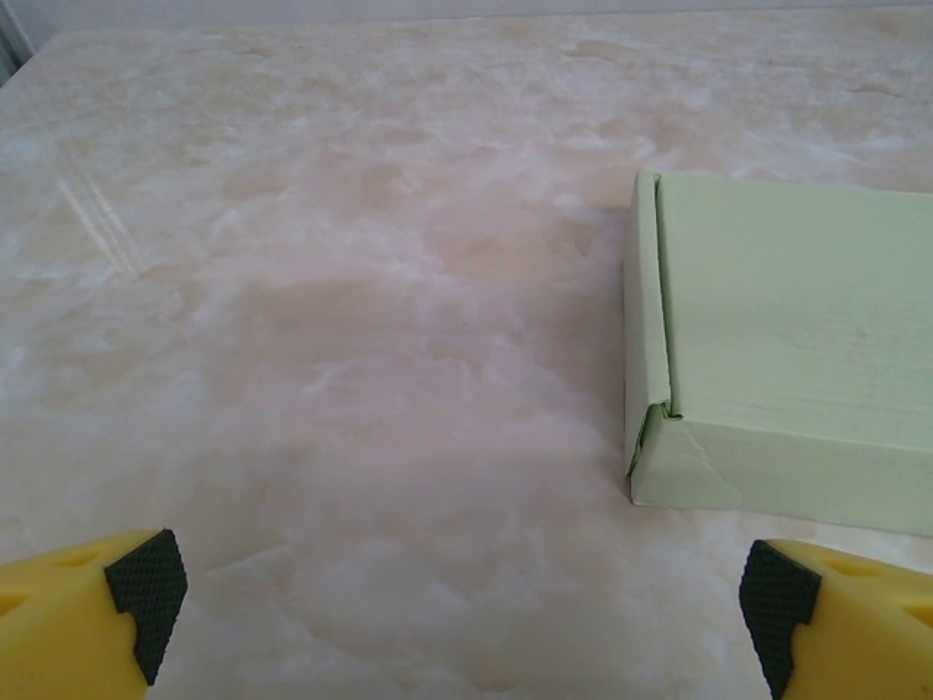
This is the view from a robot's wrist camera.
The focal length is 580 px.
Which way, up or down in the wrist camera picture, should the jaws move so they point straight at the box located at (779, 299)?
Up.
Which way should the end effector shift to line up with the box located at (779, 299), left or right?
Right.
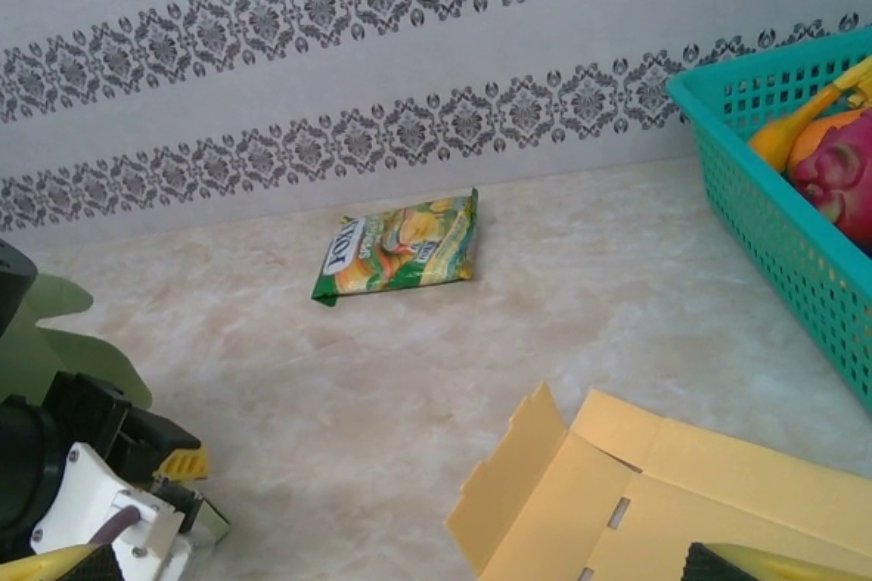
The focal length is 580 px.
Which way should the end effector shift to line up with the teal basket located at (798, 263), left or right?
Right.
